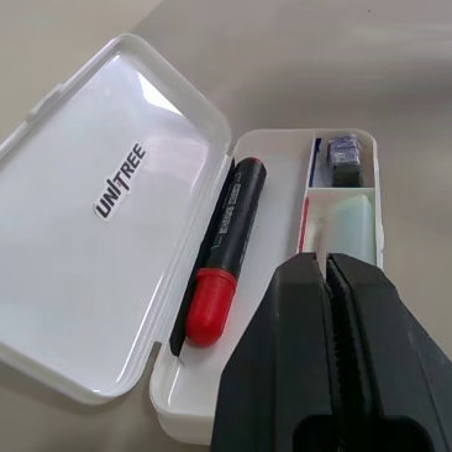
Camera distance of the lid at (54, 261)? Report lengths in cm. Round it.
18 cm.
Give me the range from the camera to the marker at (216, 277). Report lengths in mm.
212 mm.
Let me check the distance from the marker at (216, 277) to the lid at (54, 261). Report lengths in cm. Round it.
6 cm.
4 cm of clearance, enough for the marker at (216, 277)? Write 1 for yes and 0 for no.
1
